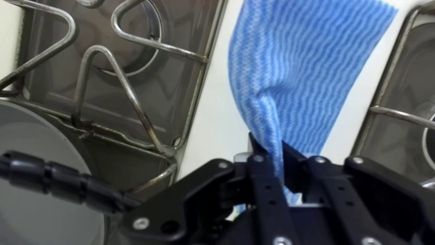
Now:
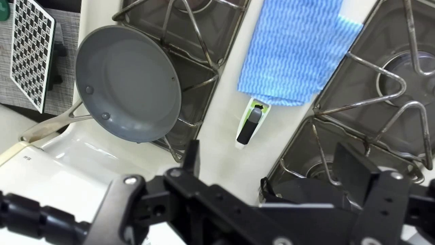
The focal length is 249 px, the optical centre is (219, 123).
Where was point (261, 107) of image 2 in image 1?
hidden
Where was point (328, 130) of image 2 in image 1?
hidden
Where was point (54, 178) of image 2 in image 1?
out of view
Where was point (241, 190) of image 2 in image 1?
out of view
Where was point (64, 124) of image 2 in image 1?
out of view
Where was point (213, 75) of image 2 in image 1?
[168, 166]
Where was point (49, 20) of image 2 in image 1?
out of view
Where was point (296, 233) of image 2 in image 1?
on the gripper
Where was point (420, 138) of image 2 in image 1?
out of view
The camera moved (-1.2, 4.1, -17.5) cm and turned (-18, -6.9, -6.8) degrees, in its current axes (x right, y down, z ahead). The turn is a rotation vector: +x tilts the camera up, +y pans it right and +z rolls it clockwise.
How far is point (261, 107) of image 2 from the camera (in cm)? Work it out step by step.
Same point in image 1: hidden, so can't triangulate
Depth ≈ 43.6 cm
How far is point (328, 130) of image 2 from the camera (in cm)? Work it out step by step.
Same point in image 1: hidden, so can't triangulate
Depth ≈ 45.1 cm
